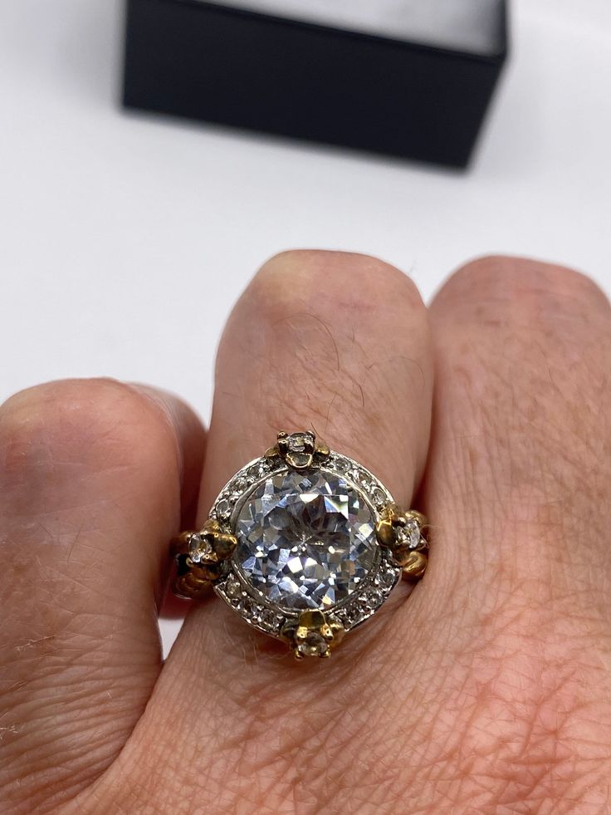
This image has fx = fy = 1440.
Give me the width of the ring located at (302,546), please. Give it in mm.
22 mm

Jaw opening for the halo of small stones located at (255,598) (mm)?
17 mm

Please work out how wide the round faceted stone located at (305,539) is. Give it in mm.
12 mm

Camera distance of the ring located at (302,546) (mm)?
123 mm

